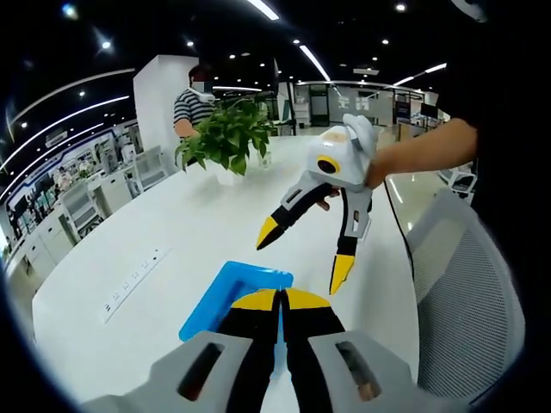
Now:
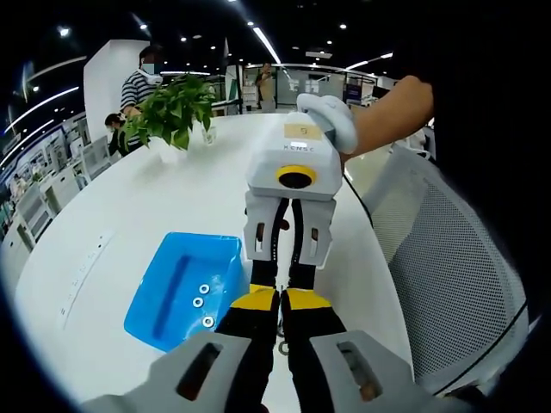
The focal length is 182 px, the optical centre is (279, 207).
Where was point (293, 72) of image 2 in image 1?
[343, 89]
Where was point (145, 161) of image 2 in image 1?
[202, 181]
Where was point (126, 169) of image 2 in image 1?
[181, 187]
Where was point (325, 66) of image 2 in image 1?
[374, 83]
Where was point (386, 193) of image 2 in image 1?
[428, 234]
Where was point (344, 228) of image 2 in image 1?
[386, 267]
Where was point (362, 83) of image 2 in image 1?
[410, 100]
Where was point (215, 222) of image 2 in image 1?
[270, 252]
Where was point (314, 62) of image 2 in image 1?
[362, 79]
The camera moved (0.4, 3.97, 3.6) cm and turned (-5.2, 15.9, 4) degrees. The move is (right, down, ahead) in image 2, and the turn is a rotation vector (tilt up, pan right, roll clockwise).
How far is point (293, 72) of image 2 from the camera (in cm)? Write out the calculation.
In image 1: (343, 89)
Lens distortion: too large to triangulate
Estimated depth ≈ 497.9 cm
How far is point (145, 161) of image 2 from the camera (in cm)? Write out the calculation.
In image 1: (202, 181)
Lens distortion: too large to triangulate
Estimated depth ≈ 66.9 cm
